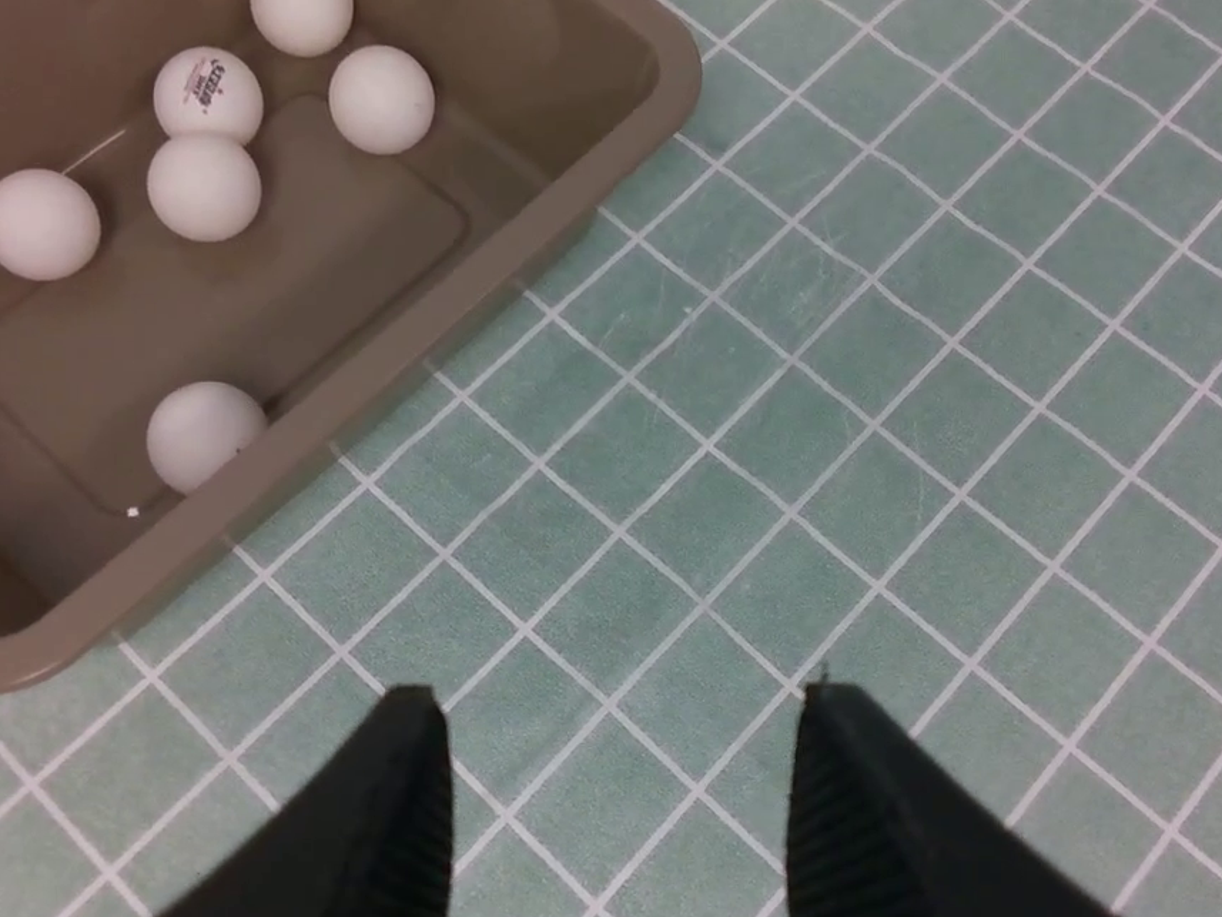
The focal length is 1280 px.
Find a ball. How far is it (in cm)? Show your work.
Pixel: (42, 223)
Edges: (40, 170), (40, 280)
Apparent size = 280 - 170 = 110 px
Physical size ≈ 3.8 cm
Depth = focal length * physical size / apparent size = 1280 * 3.8 / 110 = 44.2 cm
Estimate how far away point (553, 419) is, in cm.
46.4
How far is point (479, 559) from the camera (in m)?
0.441
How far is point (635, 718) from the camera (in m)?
0.420
